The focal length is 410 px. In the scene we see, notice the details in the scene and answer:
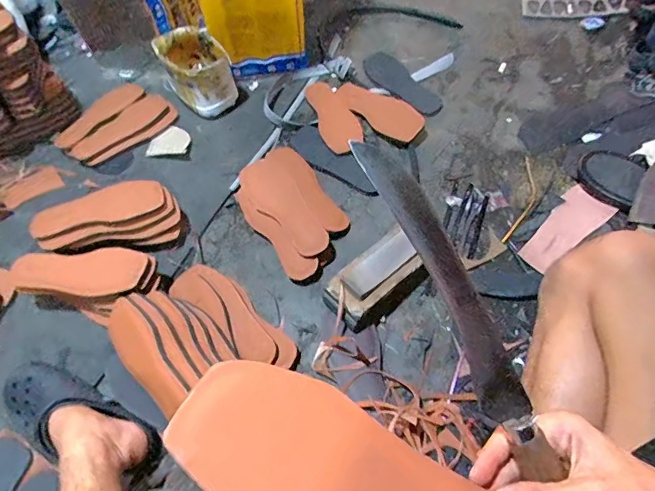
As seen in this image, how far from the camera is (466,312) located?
696 mm

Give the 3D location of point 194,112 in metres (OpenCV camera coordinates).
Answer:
(-0.326, -0.326, 0.999)

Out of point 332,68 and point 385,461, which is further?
point 332,68

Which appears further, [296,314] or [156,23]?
[156,23]

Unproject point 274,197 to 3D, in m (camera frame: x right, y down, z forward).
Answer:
(-0.103, -0.094, 0.799)

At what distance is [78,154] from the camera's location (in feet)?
3.012

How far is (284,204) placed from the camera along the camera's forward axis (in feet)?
2.594

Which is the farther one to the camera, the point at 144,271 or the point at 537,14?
the point at 537,14

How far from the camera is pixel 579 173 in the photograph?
0.797 m

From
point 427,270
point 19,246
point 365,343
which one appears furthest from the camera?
point 19,246

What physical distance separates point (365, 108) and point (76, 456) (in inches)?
32.72

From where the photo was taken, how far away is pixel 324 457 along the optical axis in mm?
265

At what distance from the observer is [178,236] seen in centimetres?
79.1

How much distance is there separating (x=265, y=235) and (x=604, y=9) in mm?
1069

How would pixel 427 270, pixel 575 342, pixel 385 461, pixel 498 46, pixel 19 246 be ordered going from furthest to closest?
pixel 498 46 > pixel 19 246 > pixel 427 270 > pixel 575 342 > pixel 385 461

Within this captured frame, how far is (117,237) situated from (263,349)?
36.3 centimetres

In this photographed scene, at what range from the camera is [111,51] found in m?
1.111

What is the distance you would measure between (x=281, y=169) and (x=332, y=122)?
21.7 cm

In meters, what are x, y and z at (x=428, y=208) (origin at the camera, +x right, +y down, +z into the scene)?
(0.197, -0.072, 0.801)

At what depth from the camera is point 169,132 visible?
0.928 m

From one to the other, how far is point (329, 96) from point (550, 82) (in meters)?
0.570

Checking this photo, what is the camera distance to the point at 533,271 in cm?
72.3

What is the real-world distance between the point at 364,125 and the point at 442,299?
1.478ft
